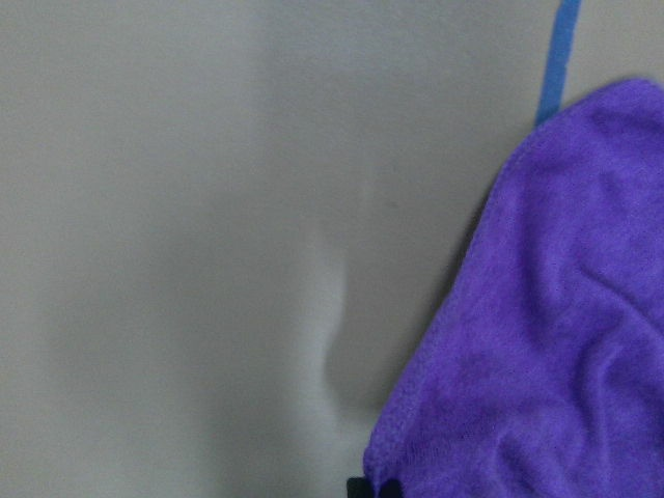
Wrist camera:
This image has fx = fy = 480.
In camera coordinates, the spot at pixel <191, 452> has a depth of 24.4 centimetres.
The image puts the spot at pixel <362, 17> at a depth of 20.7 centimetres.
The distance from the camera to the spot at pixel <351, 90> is 21.3 centimetres.
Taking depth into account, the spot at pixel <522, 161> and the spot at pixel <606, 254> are 6.0 centimetres apart.
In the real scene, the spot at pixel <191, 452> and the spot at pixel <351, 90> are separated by 19.4 centimetres, point to point.
